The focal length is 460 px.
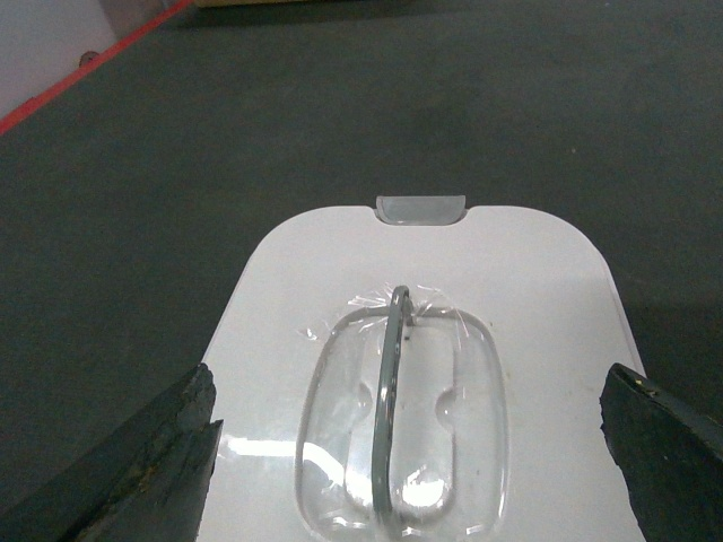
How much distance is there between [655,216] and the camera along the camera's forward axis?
349mm

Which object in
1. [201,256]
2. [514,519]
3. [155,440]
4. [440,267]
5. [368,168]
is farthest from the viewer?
[368,168]

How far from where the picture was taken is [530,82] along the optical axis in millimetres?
546

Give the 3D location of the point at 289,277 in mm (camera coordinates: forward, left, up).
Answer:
(259, 46, 3)

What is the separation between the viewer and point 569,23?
0.683m

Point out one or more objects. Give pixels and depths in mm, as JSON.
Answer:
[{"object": "flat white plastic lid", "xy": [452, 339], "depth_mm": 250}]

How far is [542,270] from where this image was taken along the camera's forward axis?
0.243 m

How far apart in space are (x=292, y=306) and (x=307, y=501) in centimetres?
9.6

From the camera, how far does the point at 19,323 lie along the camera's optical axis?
334 mm

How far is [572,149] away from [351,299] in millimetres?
310

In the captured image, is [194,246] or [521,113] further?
[521,113]

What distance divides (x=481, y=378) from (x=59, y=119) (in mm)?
667

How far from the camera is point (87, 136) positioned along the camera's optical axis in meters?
0.564

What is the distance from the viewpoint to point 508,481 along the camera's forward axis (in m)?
0.194

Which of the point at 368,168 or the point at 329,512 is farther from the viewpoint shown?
the point at 368,168

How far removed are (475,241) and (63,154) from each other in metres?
0.518

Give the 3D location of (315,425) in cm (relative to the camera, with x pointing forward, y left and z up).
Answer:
(22.8, 2.8, -7.2)

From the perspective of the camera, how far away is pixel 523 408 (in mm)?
218
